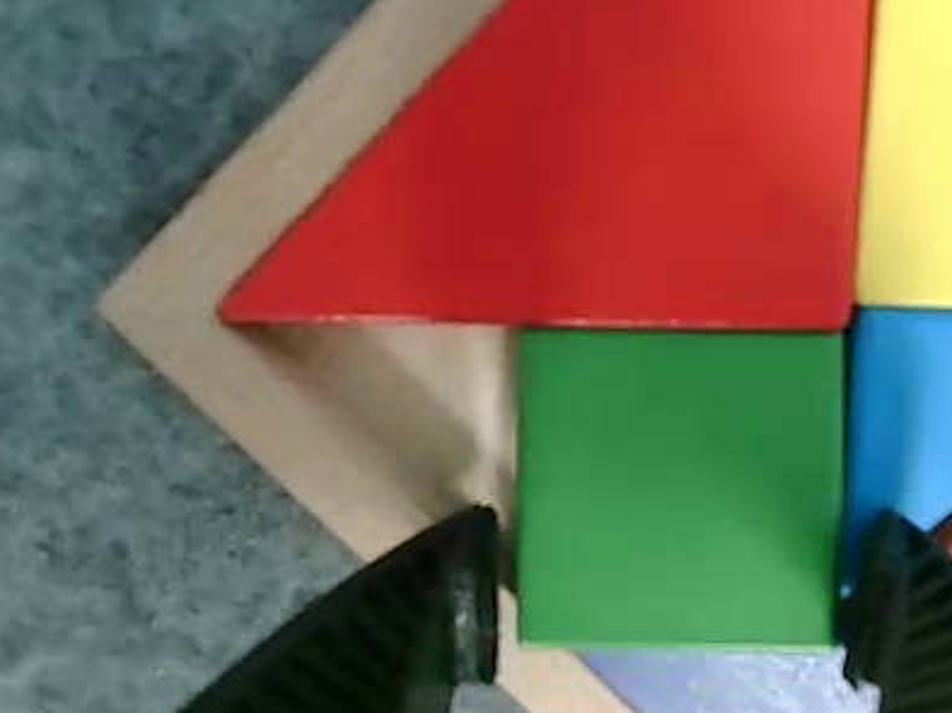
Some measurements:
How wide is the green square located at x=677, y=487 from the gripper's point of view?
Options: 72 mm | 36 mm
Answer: 36 mm
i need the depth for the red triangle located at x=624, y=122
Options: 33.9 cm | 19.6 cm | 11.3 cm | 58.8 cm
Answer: 11.3 cm
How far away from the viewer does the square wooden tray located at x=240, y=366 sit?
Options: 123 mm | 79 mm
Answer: 123 mm
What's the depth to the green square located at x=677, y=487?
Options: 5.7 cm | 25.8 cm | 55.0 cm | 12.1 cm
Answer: 12.1 cm
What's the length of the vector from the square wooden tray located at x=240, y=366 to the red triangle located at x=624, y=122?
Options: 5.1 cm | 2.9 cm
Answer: 5.1 cm
